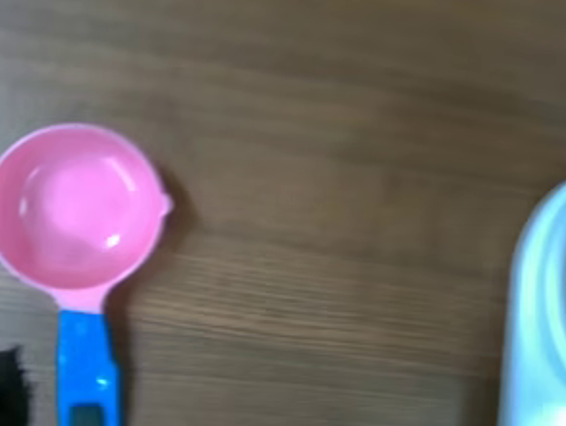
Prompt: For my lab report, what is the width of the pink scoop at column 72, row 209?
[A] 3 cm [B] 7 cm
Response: [B]

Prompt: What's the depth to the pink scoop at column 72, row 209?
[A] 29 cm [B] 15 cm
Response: [A]

